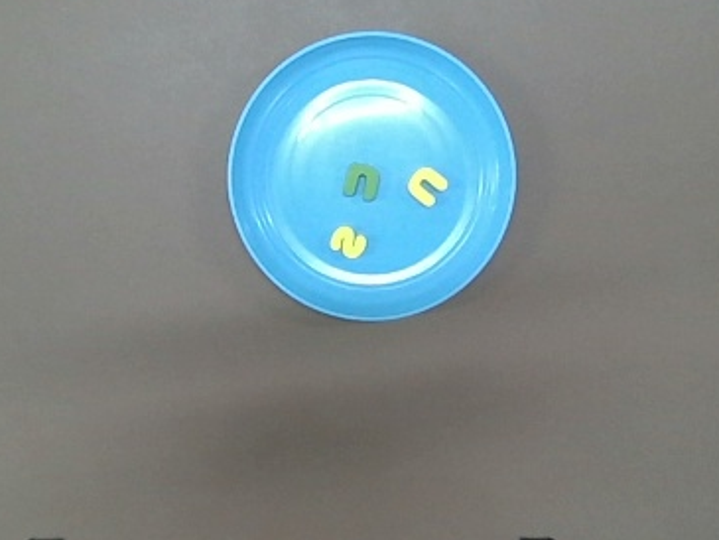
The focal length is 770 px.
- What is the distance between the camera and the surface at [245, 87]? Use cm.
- 53.5 centimeters.
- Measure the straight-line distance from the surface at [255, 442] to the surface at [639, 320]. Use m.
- 0.302 meters.
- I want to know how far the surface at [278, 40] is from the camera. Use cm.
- 53.1 centimeters.
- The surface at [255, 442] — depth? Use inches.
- 22.7 inches.
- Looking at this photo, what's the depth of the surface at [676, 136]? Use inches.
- 21.7 inches.
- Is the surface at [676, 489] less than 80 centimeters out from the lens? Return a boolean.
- True
